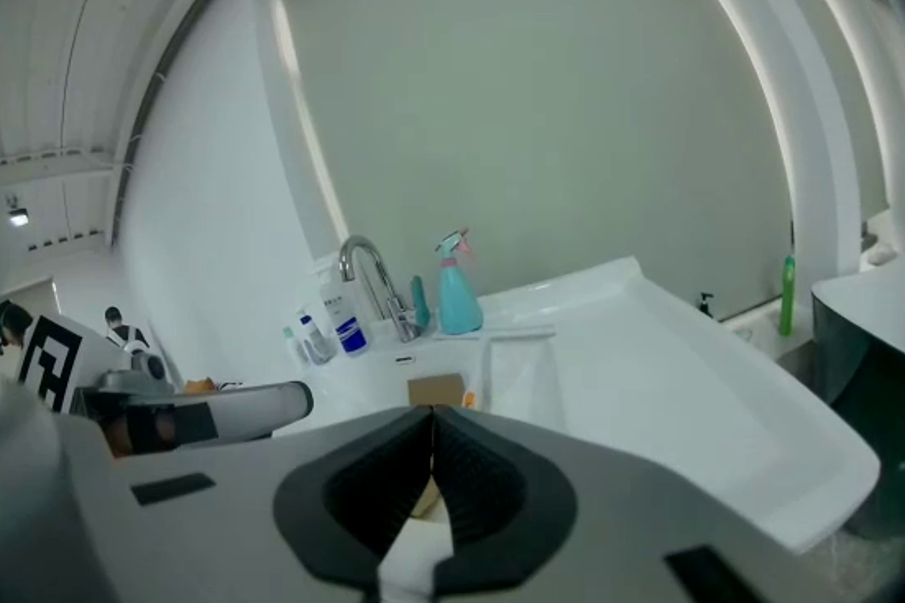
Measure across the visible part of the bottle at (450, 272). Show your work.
True span ≈ 19.4 cm
Edges: (444, 238), (463, 333)
Span in pixels = sqrt((463 - 444)^2 + (333 - 238)^2) = 97 px
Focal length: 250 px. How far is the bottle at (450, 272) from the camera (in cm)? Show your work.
Distance = focal length * true span / span in pixels = 250 * 19.4 / 97 = 50.0 cm
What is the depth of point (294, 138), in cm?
72.9
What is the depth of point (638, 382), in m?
0.21
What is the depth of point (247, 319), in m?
0.88
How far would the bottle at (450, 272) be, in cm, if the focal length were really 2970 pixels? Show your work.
Distance = focal length * true span / span in pixels = 2970 * 19.4 / 97 = 594.0 cm
